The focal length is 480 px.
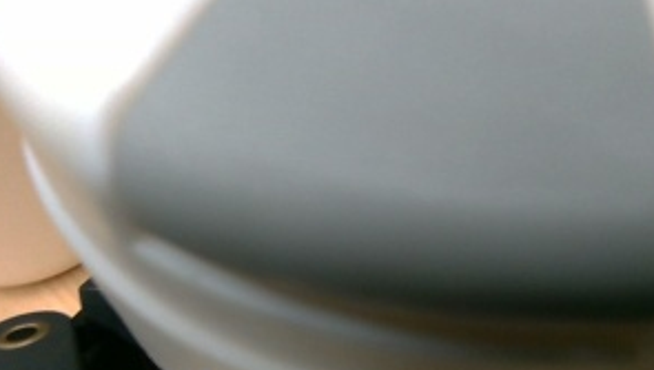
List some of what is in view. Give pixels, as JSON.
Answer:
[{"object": "bowl", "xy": [397, 165]}]

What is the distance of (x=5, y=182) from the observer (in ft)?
0.512

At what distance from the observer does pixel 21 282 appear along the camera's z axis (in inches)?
7.19

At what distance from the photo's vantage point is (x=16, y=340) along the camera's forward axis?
0.062 m

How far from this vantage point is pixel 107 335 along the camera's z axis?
0.070 m

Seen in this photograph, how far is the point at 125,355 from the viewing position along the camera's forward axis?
0.229 feet

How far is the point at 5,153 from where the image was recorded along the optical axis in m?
0.144
